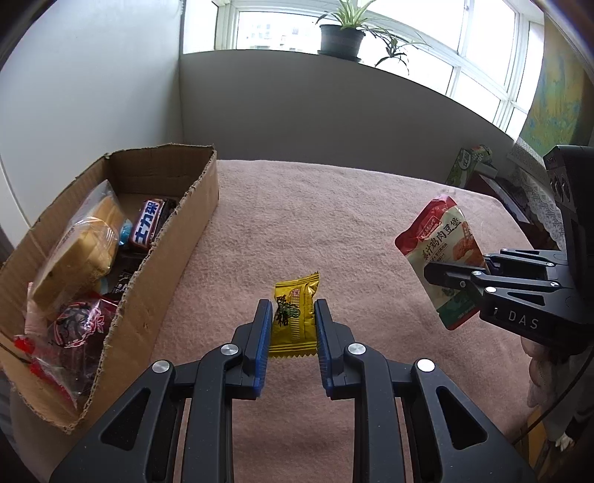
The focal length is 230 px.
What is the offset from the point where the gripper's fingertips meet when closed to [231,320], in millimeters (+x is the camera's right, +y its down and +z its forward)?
(-43, 18, 24)

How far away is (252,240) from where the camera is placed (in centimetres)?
21.1

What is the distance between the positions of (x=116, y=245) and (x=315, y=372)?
161mm

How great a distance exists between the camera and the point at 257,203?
0.249 meters

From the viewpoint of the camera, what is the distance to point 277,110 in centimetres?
63.6

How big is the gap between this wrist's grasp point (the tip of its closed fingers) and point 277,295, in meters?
0.013

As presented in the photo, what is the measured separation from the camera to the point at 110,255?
4.49 inches

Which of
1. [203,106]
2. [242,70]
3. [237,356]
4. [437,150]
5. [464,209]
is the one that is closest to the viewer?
[237,356]

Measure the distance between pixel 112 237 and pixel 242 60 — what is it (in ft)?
2.209

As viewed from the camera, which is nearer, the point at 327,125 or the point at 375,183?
the point at 375,183

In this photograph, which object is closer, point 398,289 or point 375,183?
point 398,289

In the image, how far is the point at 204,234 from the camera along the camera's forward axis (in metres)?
0.211

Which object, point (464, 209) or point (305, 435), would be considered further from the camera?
point (464, 209)

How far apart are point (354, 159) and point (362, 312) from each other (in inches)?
28.98

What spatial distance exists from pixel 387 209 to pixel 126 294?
0.286 m

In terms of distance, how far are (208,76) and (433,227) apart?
2.389 ft

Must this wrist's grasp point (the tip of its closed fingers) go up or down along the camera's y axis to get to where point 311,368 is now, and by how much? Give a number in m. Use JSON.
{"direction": "down", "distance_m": 0.046}

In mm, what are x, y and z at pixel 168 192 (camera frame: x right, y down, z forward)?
(-149, -65, 240)

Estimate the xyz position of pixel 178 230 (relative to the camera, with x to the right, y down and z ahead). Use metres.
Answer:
(-0.079, -0.011, 0.144)

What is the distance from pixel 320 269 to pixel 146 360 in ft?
0.517

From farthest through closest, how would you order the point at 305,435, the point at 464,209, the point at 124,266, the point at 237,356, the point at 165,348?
the point at 464,209, the point at 124,266, the point at 165,348, the point at 305,435, the point at 237,356

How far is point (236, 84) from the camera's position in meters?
0.559

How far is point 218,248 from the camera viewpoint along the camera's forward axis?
201mm

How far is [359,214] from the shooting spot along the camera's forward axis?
26.1cm

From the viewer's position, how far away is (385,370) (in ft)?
0.210

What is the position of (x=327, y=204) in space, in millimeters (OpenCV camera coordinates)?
(41, -50, 265)

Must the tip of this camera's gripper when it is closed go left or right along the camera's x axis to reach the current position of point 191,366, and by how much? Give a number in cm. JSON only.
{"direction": "left", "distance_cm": 3.8}
